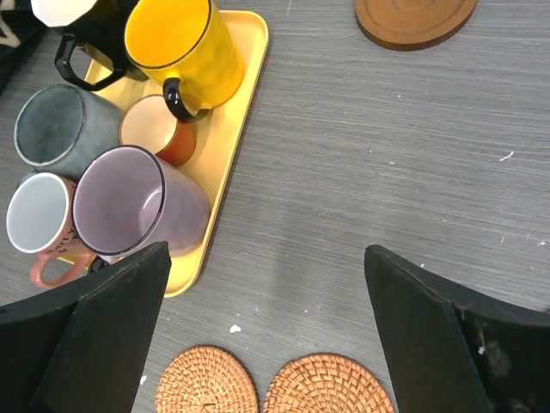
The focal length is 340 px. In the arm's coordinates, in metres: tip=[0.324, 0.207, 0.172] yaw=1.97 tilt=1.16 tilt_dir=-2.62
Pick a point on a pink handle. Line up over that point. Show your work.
Pink handle: at (77, 264)
Spot straight below the gripper: (317, 275)
Error right in the image ≈ -0.229 m
Error up in the image ≈ 0.014 m
Image right, in the arm's axes = (cos(yaw), sin(yaw)) = (cos(1.97), sin(1.97)) = (-0.389, 0.921)
Image up, in the arm's axes = (-sin(yaw), cos(yaw)) = (-0.921, -0.389)
Move = error right · image right + error up · image up = -0.229 · (-0.389, 0.921) + 0.014 · (-0.921, -0.389) = (0.076, -0.216) m
New position = tip + move = (0.324, 0.207) + (0.076, -0.216) = (0.400, -0.009) m
Length of the move = √(0.076² + (-0.216)²) = 0.229 m
Lined up before the move (within 0.02 m)? 0.229 ≥ 0.02, so no
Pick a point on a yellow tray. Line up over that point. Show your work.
Yellow tray: at (218, 131)
Spot straight below the gripper: (317, 275)
Error right in the image ≈ -0.096 m
Error up in the image ≈ 0.149 m
Image right, in the arm's axes = (cos(yaw), sin(yaw)) = (cos(1.97), sin(1.97)) = (-0.389, 0.921)
Image up, in the arm's axes = (-sin(yaw), cos(yaw)) = (-0.921, -0.389)
Move = error right · image right + error up · image up = -0.096 · (-0.389, 0.921) + 0.149 · (-0.921, -0.389) = (-0.100, -0.146) m
New position = tip + move = (0.324, 0.207) + (-0.100, -0.146) = (0.224, 0.061) m
Length of the move = √((-0.100)² + (-0.146)²) = 0.177 m
Lined up before the move (within 0.02 m)? 0.177 ≥ 0.02, so no
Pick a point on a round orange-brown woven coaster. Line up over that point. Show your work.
Round orange-brown woven coaster: at (204, 380)
Spot straight below the gripper: (317, 275)
Error right in the image ≈ -0.105 m
Error up in the image ≈ -0.089 m
Image right, in the arm's axes = (cos(yaw), sin(yaw)) = (cos(1.97), sin(1.97)) = (-0.389, 0.921)
Image up, in the arm's axes = (-sin(yaw), cos(yaw)) = (-0.921, -0.389)
Move = error right · image right + error up · image up = -0.105 · (-0.389, 0.921) + (-0.089) · (-0.921, -0.389) = (0.123, -0.062) m
New position = tip + move = (0.324, 0.207) + (0.123, -0.062) = (0.447, 0.145) m
Length of the move = √(0.123² + (-0.062)²) = 0.138 m
Lined up before the move (within 0.02 m)? 0.138 ≥ 0.02, so no
